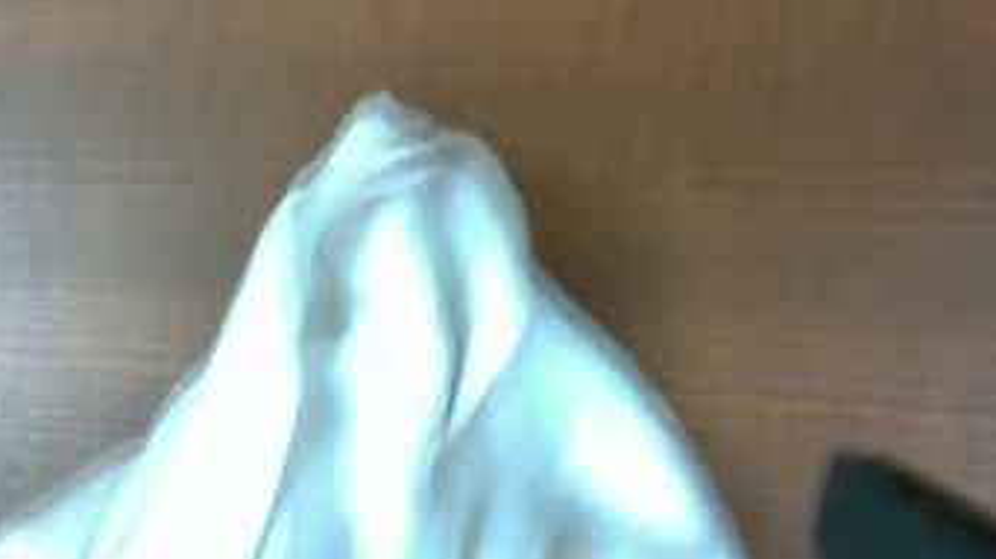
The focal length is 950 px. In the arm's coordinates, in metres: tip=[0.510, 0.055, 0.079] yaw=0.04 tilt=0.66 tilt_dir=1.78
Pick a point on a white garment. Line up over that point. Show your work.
White garment: pixel (408, 499)
Going straight down, the gripper lands at: (440, 447)
Offset right in the image ≈ -0.005 m
Offset up in the image ≈ -0.008 m
Image right, in the arm's axes = (cos(yaw), sin(yaw)) = (cos(0.04), sin(0.04)) = (0.999, 0.040)
Image up, in the arm's axes = (-sin(yaw), cos(yaw)) = (-0.040, 0.999)
Move = offset right × image right + offset up × image up = -0.005 × (0.999, 0.040) + (-0.008) × (-0.040, 0.999) = (-0.005, -0.008) m
New position = tip + move = (0.510, 0.055) + (-0.005, -0.008) = (0.505, 0.047) m
Length of the move = √((-0.005)² + (-0.008)²) = 0.009 m
Lined up already (within 0.02 m)? 0.009 < 0.02, so yes
